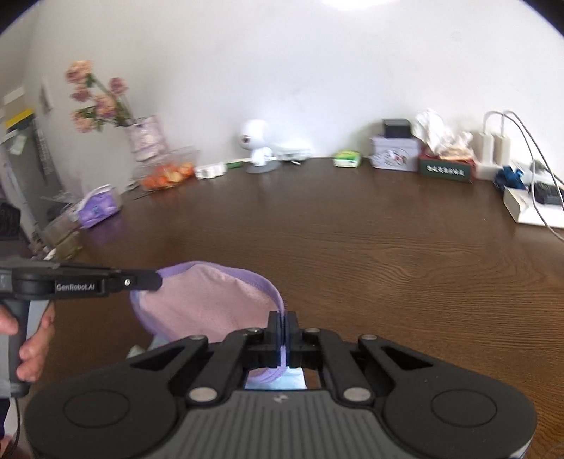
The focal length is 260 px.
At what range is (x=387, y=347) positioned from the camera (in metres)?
0.080

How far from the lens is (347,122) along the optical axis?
1.782 feet

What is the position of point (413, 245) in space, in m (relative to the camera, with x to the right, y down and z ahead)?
(0.160, -0.013, 0.295)

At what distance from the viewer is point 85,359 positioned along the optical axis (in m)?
0.256

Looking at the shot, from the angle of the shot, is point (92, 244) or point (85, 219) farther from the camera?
point (85, 219)

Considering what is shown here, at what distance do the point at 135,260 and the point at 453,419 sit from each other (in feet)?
1.619

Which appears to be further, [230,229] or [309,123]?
[309,123]

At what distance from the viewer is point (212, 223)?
1.514ft

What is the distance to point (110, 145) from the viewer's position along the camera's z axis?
1175 mm

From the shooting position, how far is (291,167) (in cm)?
60.6

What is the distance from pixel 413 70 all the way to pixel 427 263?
0.416 m

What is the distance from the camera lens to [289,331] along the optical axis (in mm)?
110

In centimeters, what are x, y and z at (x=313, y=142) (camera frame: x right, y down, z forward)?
(7.8, -28.5, 62.1)

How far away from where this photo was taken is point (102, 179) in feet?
4.808

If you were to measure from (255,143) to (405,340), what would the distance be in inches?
21.29

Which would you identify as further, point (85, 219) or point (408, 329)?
point (85, 219)

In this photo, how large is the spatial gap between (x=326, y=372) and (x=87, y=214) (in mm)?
866
